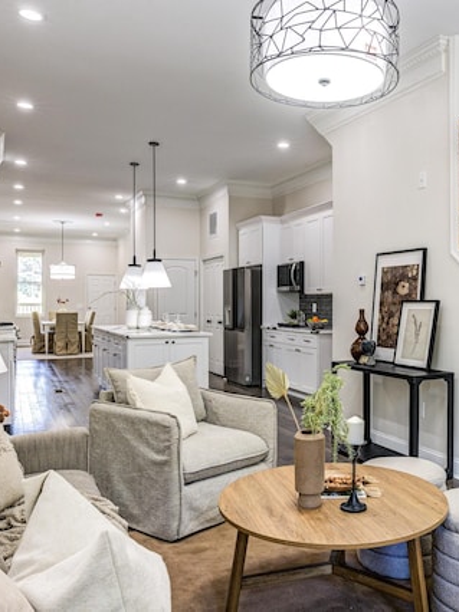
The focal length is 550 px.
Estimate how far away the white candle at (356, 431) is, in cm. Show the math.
Opposite edges: (354, 415), (356, 446)
Actual span ~ 12.0 cm
Apparent span = sqrt((356 - 354)**2 + (446 - 415)**2) = 31 px
Depth = focal length * actual span / apparent span = 550 * 12.0 / 31 = 212.9 cm
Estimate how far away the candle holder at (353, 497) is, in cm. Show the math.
Opposite edges: (356, 445), (347, 512)
Actual span ~ 25.5 cm
Apparent span = sqrt((356 - 347)**2 + (512 - 445)**2) = 68 px
Depth = focal length * actual span / apparent span = 550 * 25.5 / 68 = 206.2 cm
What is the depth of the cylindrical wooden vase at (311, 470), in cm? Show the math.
Opposite edges: (309, 432), (309, 509)
Actual span ~ 28.4 cm
Apparent span = 509 - 432 = 77 px
Depth = focal length * actual span / apparent span = 550 * 28.4 / 77 = 202.9 cm
